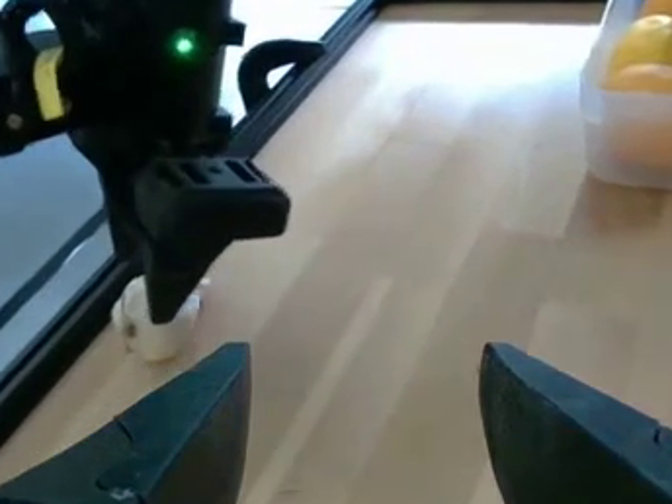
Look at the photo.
the point at 26,59 depth	9.6 inches.
camera proximity the point at 292,473 vs the point at 503,139	The point at 292,473.
lens-to-point at 57,186 distance	90.3 inches.
distance from camera to the point at 379,194	17.2 inches.
foreground pick, the point at 290,233 vs the point at 374,122	The point at 290,233.
